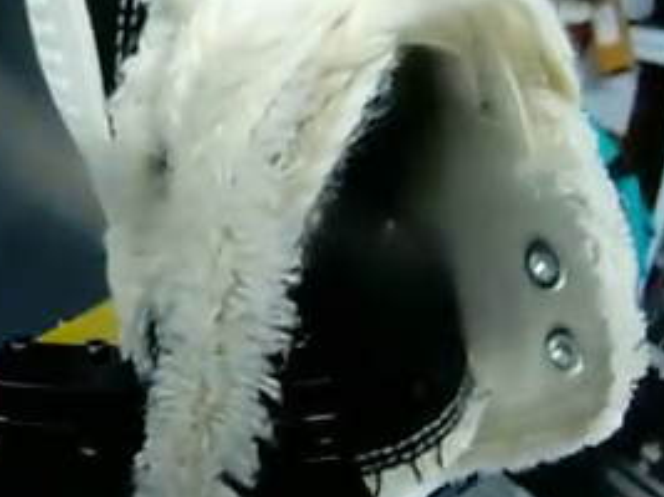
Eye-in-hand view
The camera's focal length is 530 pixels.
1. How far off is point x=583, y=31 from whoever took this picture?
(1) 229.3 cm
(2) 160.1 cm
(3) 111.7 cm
2
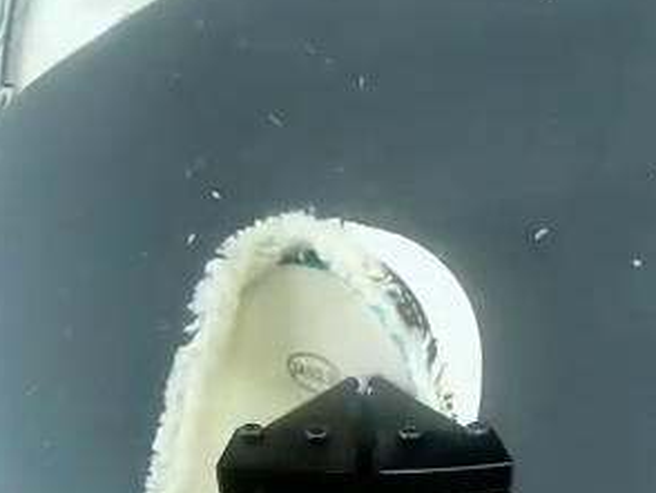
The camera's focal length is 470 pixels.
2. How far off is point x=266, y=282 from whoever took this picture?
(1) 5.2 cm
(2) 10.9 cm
2
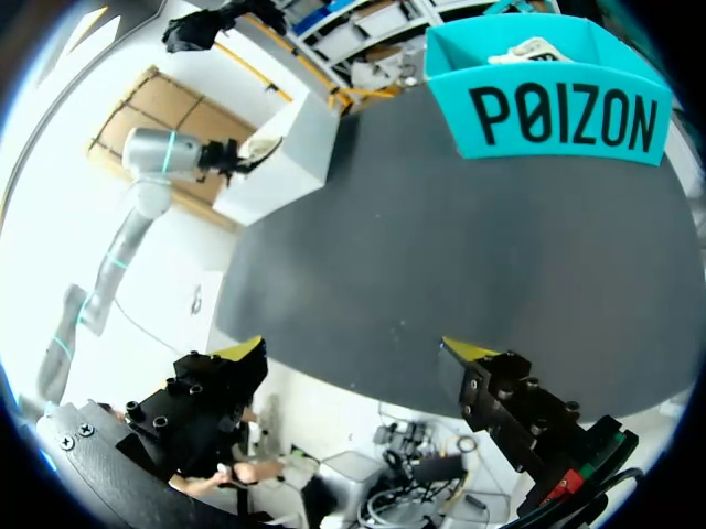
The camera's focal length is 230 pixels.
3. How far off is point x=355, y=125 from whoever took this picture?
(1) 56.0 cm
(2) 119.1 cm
1
